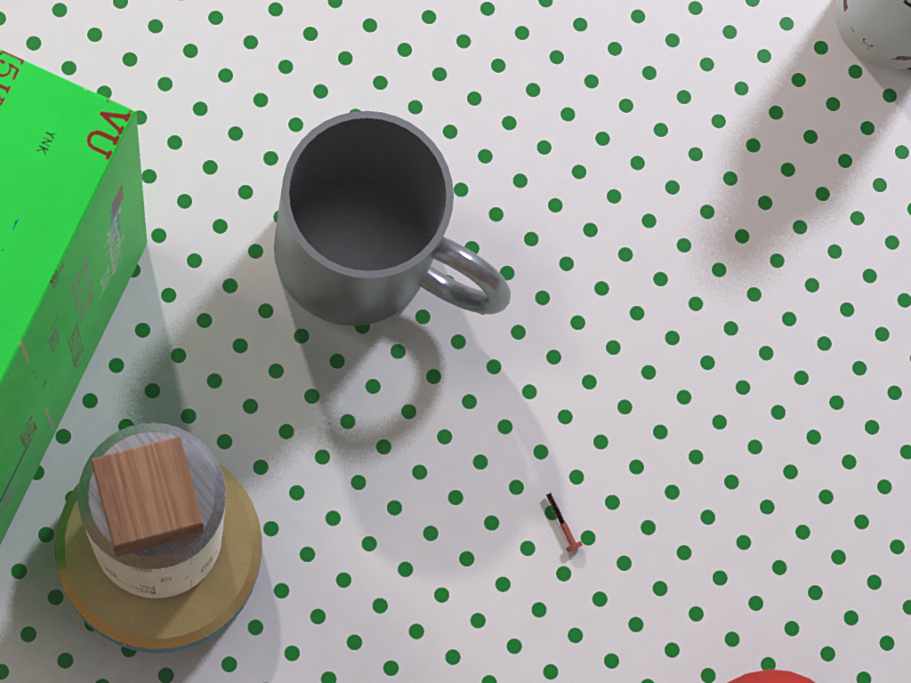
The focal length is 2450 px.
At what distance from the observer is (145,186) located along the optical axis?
3.515 ft

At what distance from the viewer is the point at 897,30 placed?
1070 mm

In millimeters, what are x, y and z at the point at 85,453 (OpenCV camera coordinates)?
(-158, 48, 1047)

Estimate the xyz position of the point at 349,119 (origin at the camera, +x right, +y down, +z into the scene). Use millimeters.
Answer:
(-43, -89, 984)

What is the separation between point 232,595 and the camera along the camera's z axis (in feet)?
3.305

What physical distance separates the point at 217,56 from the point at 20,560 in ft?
0.782

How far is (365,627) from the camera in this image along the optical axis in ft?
3.430

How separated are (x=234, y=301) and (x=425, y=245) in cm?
8.7

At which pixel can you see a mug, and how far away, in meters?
[373, 221], 1.075 meters

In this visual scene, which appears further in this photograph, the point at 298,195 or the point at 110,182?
the point at 298,195

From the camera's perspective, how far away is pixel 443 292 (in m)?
1.048

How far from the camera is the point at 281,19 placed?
3.583 feet

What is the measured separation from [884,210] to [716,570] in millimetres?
182

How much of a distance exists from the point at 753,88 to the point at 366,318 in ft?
0.687

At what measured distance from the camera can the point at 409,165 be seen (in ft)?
3.377

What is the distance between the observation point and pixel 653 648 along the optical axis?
105.7cm

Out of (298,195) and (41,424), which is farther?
(298,195)

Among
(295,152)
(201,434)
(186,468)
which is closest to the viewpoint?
(186,468)
